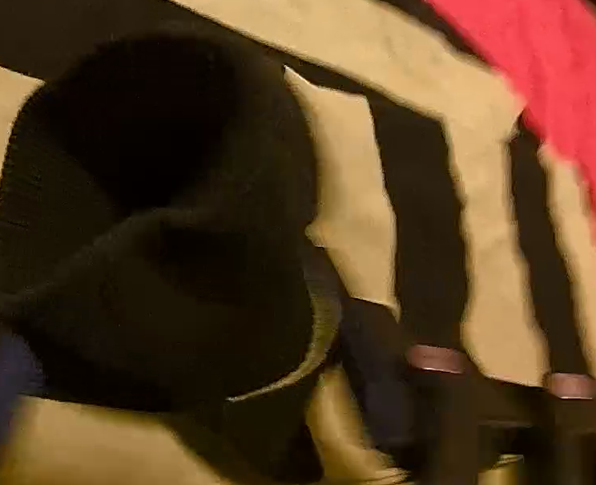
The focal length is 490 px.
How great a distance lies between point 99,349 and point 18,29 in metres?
0.09

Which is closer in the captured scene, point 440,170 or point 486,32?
point 440,170

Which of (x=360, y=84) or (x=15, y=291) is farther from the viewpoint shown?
(x=360, y=84)

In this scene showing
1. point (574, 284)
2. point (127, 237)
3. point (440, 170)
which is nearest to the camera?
point (127, 237)

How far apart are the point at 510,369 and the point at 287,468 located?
127 mm

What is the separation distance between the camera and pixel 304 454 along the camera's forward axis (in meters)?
0.13

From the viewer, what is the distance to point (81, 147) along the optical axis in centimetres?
10.5

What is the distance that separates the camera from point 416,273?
0.583ft

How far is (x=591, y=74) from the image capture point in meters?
0.42

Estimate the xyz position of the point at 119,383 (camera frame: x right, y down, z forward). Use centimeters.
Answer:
(-3.6, 3.1, 9.7)

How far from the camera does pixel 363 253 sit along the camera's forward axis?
0.16 meters

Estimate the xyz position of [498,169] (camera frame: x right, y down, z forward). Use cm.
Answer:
(10.2, -3.1, 23.1)

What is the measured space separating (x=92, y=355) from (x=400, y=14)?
0.19 m

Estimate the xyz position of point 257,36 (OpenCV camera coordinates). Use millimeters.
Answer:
(-12, -70, 158)

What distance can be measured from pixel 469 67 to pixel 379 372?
197 millimetres

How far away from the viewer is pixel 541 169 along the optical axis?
0.27 metres

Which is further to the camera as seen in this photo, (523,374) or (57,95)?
(523,374)

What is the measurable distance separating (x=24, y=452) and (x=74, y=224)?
5.6 cm

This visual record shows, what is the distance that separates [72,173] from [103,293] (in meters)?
0.04

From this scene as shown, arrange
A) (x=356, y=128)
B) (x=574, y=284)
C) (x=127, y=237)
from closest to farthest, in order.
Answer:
(x=127, y=237)
(x=356, y=128)
(x=574, y=284)

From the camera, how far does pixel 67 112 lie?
0.337ft

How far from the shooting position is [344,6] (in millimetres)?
187

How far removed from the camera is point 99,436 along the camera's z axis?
10.4 cm
